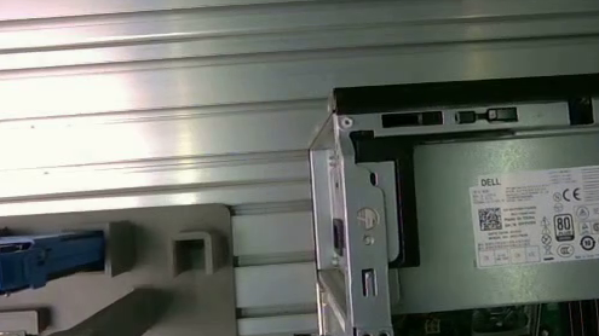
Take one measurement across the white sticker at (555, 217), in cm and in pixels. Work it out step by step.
Actual size ≈ 4.3 cm
Endpoints: (551, 169), (559, 262)
Size in the image = √((559 - 551)² + (262 - 169)²) = 93 px
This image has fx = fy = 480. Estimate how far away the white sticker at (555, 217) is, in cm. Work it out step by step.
Depth = focal length · actual size / size in the image = 480 · 4.3 / 93 = 22.2 cm
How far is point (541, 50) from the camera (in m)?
0.386
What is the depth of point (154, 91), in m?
0.377
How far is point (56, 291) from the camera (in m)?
0.360
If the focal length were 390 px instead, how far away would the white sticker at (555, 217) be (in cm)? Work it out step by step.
Depth = focal length · actual size / size in the image = 390 · 4.3 / 93 = 18.0 cm
